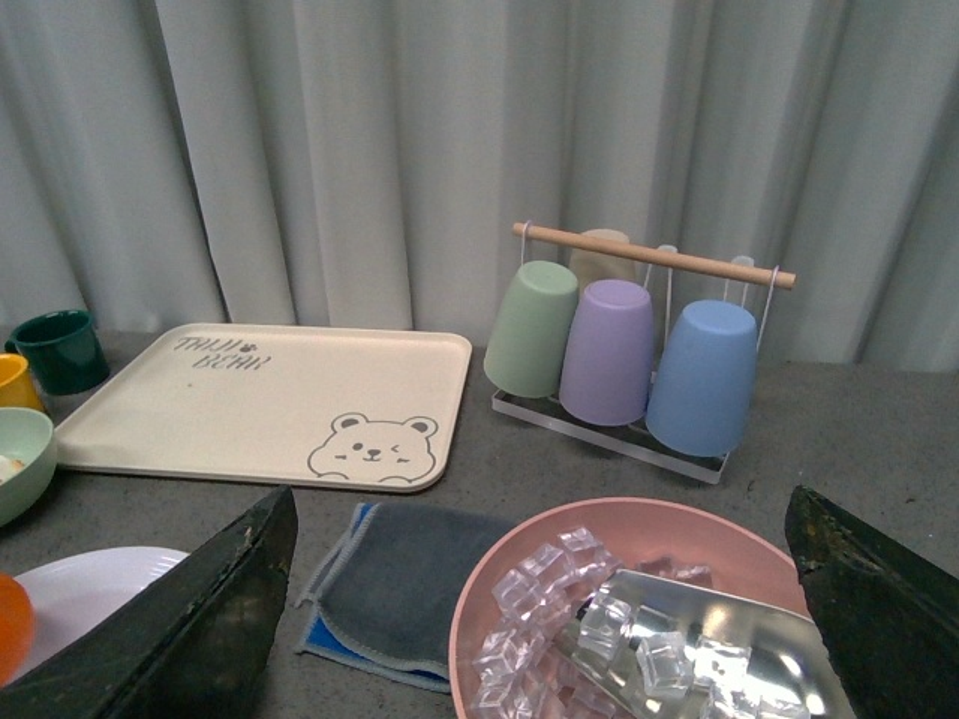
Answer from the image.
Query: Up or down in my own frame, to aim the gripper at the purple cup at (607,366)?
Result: Down
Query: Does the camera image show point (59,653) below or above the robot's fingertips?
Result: Below
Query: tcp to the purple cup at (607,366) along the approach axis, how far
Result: 13.4 inches
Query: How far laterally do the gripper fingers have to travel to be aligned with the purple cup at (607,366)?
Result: Right 3.6 inches
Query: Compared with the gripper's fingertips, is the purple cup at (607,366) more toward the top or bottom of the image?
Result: Top
